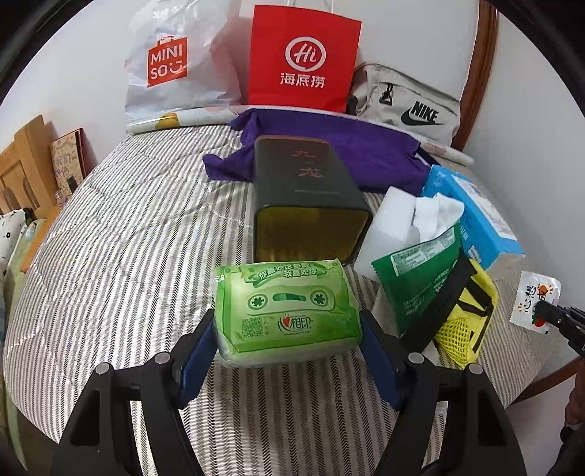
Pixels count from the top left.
Which of these is closer to the viewer: the purple cloth at pixel (x=347, y=142) or the dark green tin at pixel (x=309, y=197)? Reply in plain English. -> The nearer one is the dark green tin.
Depth estimate for the blue tissue box at pixel (x=475, y=216), please. Reply in plain English. -> Somewhere near 18.0 cm.
Let me know whether the grey bag at pixel (x=409, y=106) is farther from the camera than 20 cm. -> yes
Depth of the striped bed at pixel (x=128, y=227) from the viewer? Reply in plain English. -> That's 19.0 cm.
